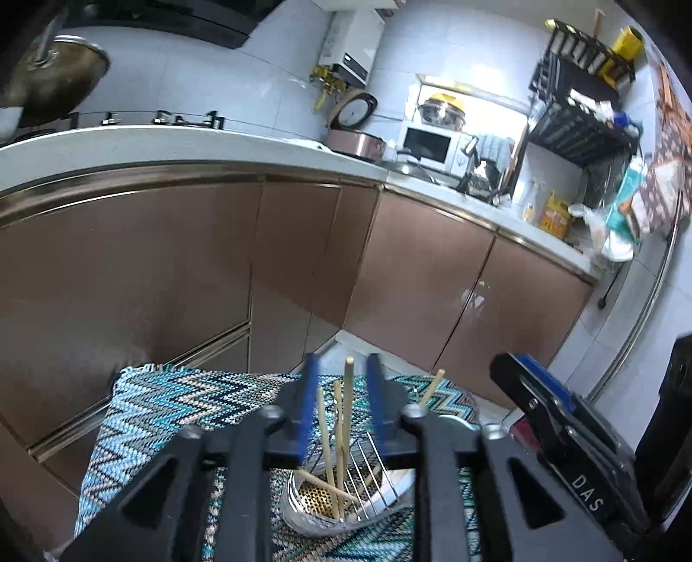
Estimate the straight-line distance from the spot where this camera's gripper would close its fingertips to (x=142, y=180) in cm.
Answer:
31.2

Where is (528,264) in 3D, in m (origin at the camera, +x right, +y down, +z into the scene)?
(0.645, -0.091, 0.754)

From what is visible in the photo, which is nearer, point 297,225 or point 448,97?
point 297,225

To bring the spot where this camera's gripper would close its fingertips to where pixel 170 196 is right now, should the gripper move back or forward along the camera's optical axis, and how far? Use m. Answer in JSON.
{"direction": "forward", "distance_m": 0.150}

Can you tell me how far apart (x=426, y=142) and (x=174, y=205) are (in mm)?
1354

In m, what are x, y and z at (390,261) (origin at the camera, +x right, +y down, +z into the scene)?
(0.182, -0.112, 0.999)

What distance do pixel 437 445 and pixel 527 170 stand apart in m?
1.527

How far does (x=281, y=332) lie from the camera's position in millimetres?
727

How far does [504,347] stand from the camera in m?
0.876

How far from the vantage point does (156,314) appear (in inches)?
13.15

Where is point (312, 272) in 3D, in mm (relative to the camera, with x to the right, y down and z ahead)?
(-86, -53, 741)

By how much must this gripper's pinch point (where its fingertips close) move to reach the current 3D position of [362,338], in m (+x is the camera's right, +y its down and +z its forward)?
(0.087, 0.176, 1.041)

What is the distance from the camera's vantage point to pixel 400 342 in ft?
3.560

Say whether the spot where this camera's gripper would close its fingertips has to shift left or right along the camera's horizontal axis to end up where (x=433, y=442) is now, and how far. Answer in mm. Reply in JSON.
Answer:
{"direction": "right", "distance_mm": 28}

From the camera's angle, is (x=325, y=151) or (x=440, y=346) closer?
(x=325, y=151)

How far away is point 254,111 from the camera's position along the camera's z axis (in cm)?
87.6

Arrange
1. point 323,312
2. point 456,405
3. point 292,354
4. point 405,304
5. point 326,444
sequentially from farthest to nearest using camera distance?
point 405,304
point 323,312
point 292,354
point 456,405
point 326,444

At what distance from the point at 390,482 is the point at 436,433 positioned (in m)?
0.169

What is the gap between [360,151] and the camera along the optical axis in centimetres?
118.8

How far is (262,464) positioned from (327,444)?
136 mm

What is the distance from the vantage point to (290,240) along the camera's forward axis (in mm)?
582

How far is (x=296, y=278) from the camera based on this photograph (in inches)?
26.70

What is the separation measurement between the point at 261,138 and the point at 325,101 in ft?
3.672

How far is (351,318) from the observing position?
3.813 ft

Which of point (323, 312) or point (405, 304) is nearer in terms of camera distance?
point (323, 312)

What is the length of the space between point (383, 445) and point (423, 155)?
148.6 cm

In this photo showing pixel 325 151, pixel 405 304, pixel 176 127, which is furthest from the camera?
pixel 405 304
